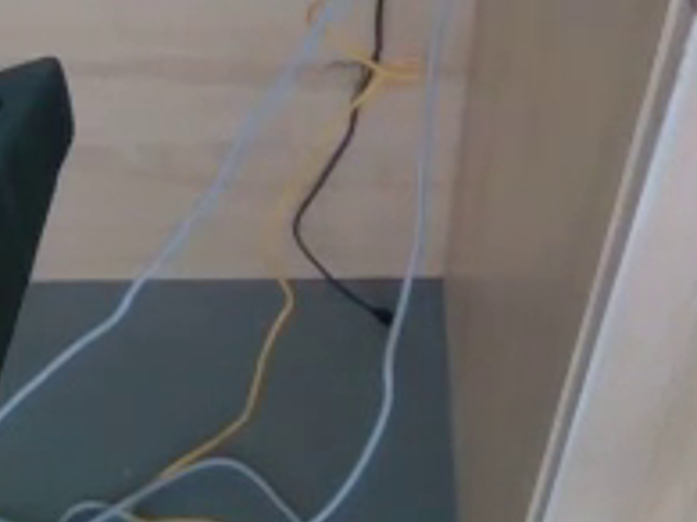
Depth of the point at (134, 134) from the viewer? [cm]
roughly 109.9 centimeters
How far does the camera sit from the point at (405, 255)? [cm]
roughly 122.2 centimeters
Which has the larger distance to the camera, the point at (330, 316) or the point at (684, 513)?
the point at (330, 316)
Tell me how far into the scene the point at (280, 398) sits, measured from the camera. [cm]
roughly 117.3 centimeters
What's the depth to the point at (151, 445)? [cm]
roughly 115.1 centimeters
